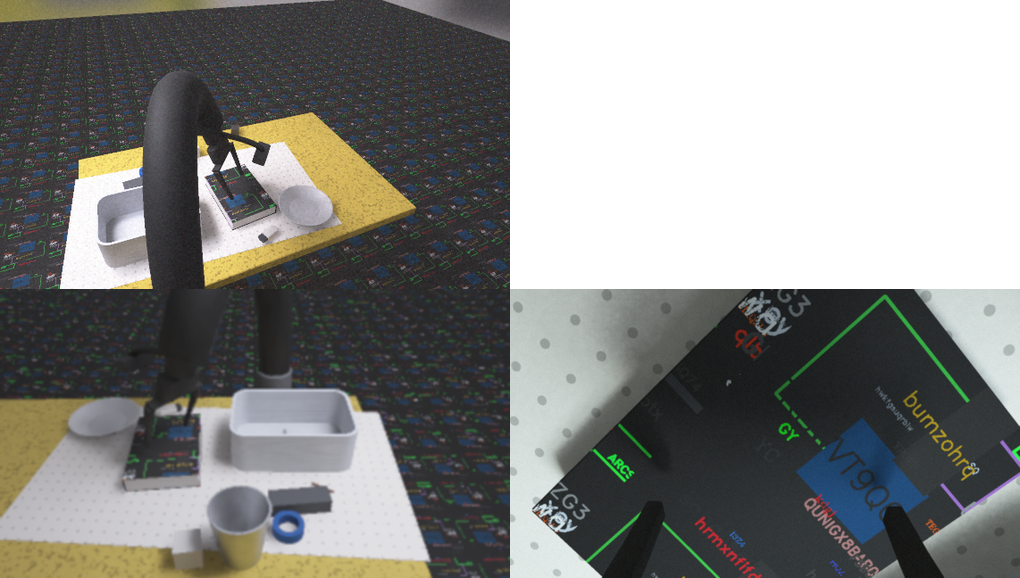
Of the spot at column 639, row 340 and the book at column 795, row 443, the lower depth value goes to the book at column 795, row 443.
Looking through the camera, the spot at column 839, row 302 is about 12.3 centimeters away.
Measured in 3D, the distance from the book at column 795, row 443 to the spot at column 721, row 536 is 5.6 centimeters.
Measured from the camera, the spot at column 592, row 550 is 15.5 centimeters away.
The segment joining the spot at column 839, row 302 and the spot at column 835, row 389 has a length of 3.3 centimeters.
